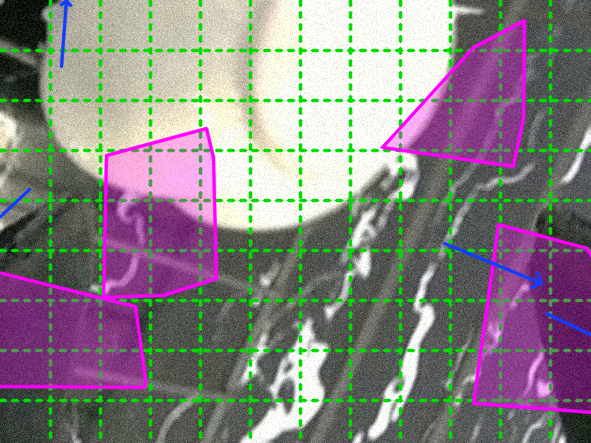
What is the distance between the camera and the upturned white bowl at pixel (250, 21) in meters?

approximately 0.155 m

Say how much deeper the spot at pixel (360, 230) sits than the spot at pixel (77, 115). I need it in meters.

approximately 0.120 m

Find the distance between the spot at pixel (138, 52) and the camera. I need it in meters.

approximately 0.159 m

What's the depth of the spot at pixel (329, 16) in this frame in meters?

approximately 0.159 m

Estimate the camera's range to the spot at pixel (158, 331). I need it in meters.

approximately 0.248 m

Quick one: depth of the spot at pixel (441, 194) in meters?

approximately 0.310 m

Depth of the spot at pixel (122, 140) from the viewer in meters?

approximately 0.167 m

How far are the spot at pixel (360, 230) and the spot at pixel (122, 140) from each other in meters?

approximately 0.134 m

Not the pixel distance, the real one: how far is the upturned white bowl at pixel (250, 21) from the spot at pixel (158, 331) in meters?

approximately 0.118 m

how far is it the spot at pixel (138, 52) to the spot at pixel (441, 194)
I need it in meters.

approximately 0.172 m

